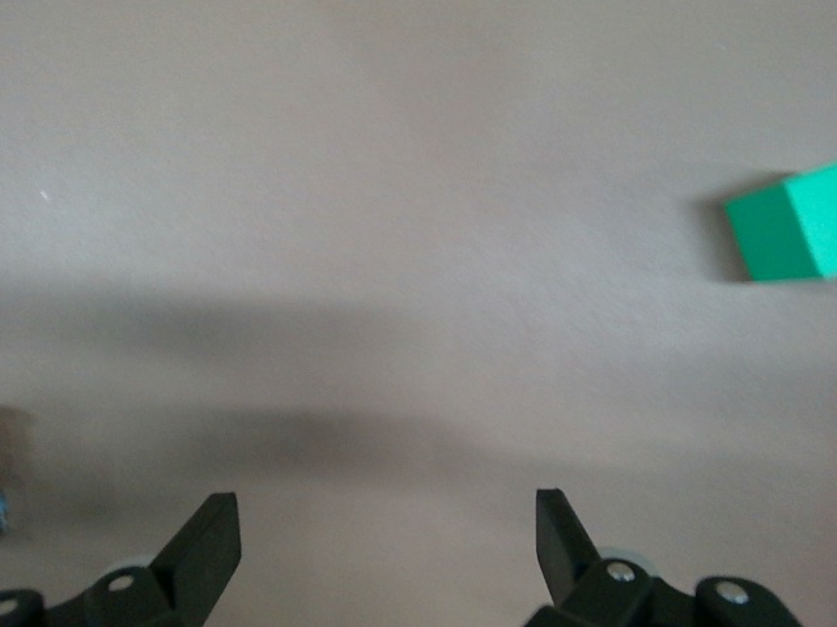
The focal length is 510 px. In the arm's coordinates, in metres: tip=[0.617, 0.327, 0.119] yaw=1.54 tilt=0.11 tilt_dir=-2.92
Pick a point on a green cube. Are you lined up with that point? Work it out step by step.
Green cube: at (782, 221)
Spot straight below the gripper: (406, 419)
Offset right in the image ≈ 0.184 m
Offset up in the image ≈ 0.101 m
Image right, in the arm's axes = (cos(yaw), sin(yaw)) = (cos(1.54), sin(1.54)) = (0.031, 1.000)
Image up, in the arm's axes = (-sin(yaw), cos(yaw)) = (-1.000, 0.031)
Move = offset right × image right + offset up × image up = 0.184 × (0.031, 1.000) + 0.101 × (-1.000, 0.031) = (-0.095, 0.187) m
New position = tip + move = (0.617, 0.327) + (-0.095, 0.187) = (0.522, 0.514) m
Distance to move = √((-0.095)² + 0.187²) = 0.210 m
Lined up (within 0.02 m)? 0.210 ≥ 0.02, so no
